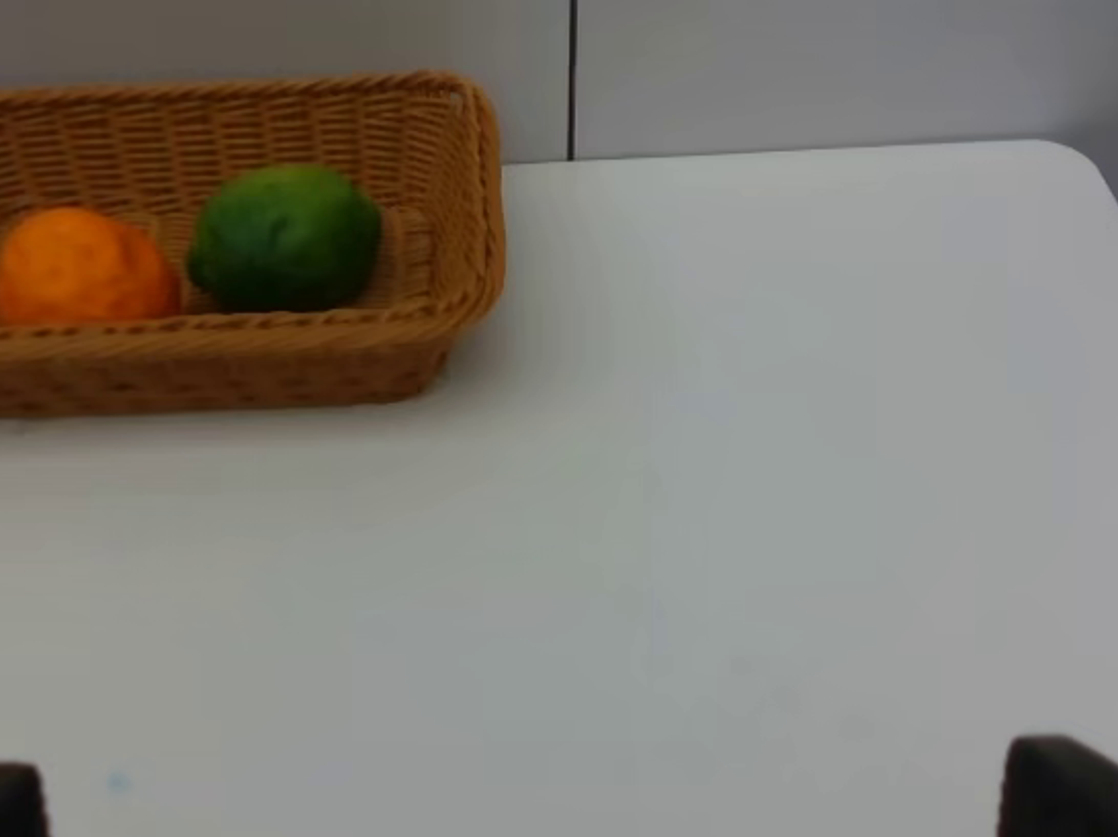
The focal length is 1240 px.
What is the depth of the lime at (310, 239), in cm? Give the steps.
Physical size: about 8.1 cm
Endpoints: (195, 239), (377, 239)
Apparent size = 377 - 195 = 182 px
Depth = focal length * physical size / apparent size = 1240 * 8.1 / 182 = 55.2 cm
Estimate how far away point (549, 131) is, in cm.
67.5
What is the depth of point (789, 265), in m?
0.615
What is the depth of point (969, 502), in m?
0.505
